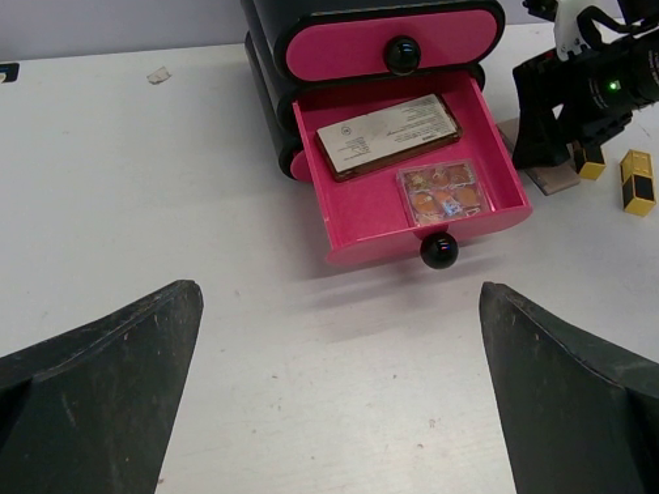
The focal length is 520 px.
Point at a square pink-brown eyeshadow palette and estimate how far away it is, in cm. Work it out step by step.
Location: (443, 192)
Opposite edges: (435, 163), (451, 222)
Size in the image = √((451 − 435)² + (222 − 163)²) = 61 px
True size ≈ 5.5 cm
Depth = focal length × true size / size in the image = 520 × 5.5 / 61 = 46.9 cm
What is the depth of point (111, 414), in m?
0.099
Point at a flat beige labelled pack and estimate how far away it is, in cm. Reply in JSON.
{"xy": [386, 133], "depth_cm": 45.3}
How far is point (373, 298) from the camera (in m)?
0.449
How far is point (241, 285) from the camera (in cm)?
44.5
